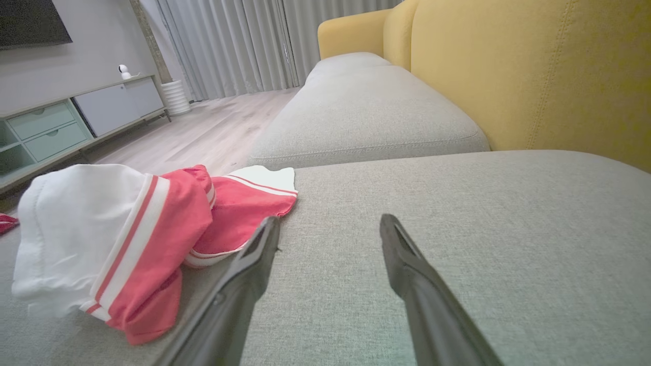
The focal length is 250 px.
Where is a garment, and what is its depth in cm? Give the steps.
Pixel: (126, 239)
Edge pixels: (154, 339), (155, 175)
Size in pixels = sqrt((155 - 154)^2 + (339 - 175)^2) = 164 px
True size: about 11.8 cm
Distance = focal length * true size / size in pixels = 250 * 11.8 / 164 = 18.0 cm
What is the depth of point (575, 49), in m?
0.359
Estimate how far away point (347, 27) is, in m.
2.309
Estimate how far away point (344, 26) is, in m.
2.314
